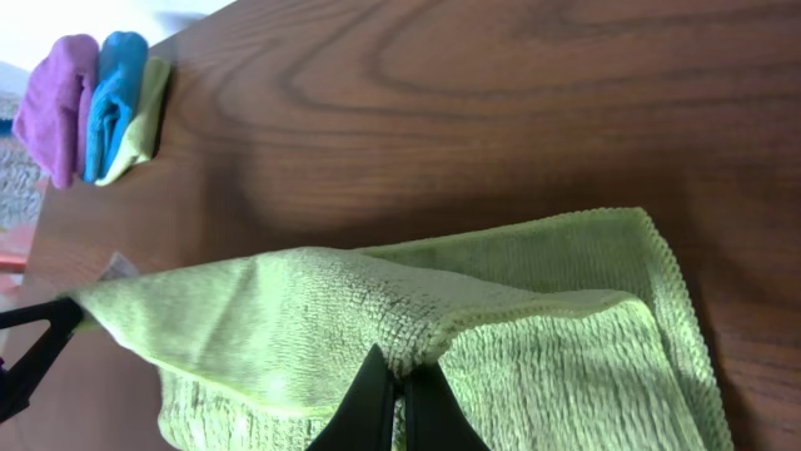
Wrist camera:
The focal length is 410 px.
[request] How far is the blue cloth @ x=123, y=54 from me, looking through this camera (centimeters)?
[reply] 43.8
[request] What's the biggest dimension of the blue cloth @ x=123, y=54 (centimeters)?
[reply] 17.2
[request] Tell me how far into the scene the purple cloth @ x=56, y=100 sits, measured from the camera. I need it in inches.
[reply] 16.8
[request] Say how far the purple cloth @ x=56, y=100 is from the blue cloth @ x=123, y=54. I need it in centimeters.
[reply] 8.3
